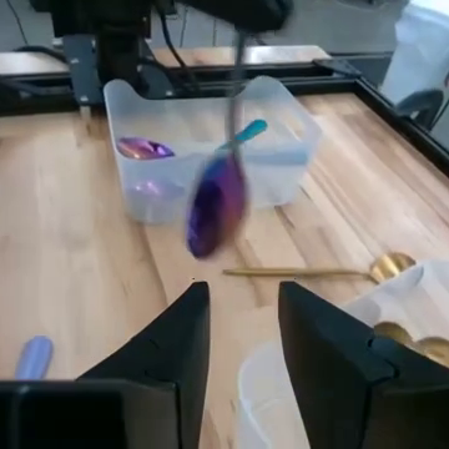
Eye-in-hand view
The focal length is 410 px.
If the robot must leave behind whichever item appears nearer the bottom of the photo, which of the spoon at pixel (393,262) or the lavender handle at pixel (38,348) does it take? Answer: The spoon
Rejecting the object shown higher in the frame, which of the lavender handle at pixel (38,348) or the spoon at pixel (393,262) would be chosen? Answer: The lavender handle
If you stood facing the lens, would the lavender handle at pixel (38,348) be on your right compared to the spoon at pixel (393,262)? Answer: Yes
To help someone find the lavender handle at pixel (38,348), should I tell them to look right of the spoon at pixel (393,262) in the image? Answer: No
